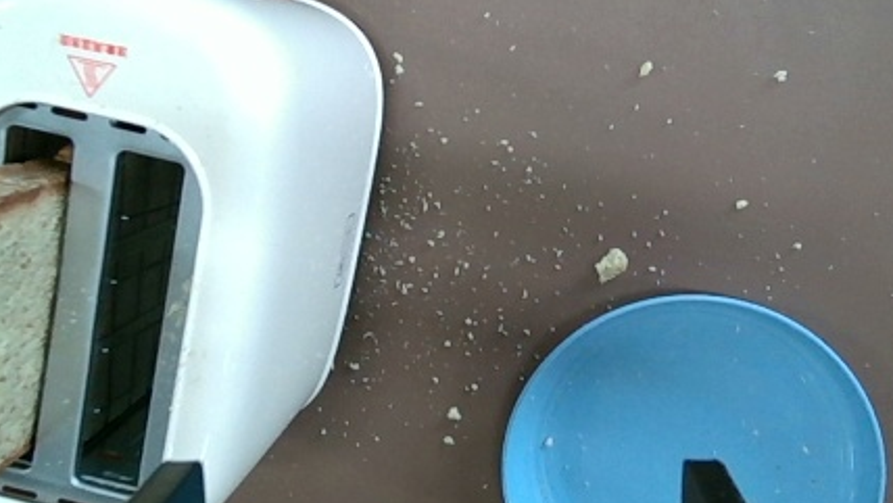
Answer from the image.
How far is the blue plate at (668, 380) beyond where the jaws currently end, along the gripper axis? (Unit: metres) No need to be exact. I'd say 0.26 metres.
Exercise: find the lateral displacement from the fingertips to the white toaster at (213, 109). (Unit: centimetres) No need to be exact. Close to 9 centimetres to the left.
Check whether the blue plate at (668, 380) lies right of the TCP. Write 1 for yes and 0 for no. 1
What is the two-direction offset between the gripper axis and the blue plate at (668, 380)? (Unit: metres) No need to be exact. Shift 0.10 metres to the right and 0.07 metres down.
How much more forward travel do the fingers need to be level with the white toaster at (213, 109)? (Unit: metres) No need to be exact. Something like 0.11 metres.
